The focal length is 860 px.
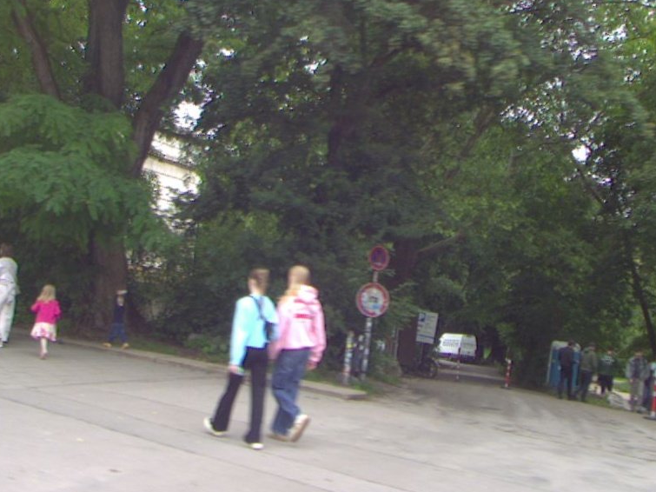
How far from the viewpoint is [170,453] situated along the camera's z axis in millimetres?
7427

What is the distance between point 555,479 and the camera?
8.49 meters

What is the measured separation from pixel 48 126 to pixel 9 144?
1.48 m

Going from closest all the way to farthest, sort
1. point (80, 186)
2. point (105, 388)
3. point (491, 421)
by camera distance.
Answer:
point (105, 388), point (491, 421), point (80, 186)

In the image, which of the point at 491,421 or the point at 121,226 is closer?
the point at 491,421

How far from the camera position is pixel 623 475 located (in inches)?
364

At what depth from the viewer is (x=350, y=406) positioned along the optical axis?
12.0 meters

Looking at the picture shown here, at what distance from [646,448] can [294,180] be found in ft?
22.8

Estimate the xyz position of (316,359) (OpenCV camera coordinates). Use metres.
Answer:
(-0.12, 1.13, 8.80)

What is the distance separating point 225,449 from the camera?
25.6ft

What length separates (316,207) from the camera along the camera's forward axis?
14054 mm

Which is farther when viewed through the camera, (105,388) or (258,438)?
(105,388)

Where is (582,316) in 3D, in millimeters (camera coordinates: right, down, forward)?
(13233, 3598, 45190)

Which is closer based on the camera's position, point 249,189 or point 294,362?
point 294,362

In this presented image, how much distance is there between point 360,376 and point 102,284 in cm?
545

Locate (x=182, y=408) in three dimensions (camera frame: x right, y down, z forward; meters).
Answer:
(-1.71, 1.85, 9.94)

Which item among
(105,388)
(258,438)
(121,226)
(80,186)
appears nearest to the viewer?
(258,438)

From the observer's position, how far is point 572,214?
4188 centimetres

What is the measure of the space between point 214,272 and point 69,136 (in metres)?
4.91

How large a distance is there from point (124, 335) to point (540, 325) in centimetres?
3146

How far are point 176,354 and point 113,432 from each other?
7.47 metres

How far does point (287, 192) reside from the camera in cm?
1374

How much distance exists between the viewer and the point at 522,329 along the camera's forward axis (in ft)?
174
